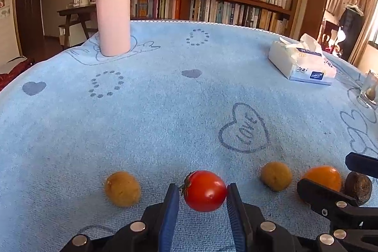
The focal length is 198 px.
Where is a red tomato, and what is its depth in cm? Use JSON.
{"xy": [204, 190], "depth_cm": 10.9}
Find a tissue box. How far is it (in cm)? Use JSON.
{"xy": [304, 64], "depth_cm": 30.4}
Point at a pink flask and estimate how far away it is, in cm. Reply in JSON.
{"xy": [113, 13], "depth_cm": 27.0}
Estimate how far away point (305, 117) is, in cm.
24.8
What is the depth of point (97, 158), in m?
0.161
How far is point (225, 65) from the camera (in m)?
0.322
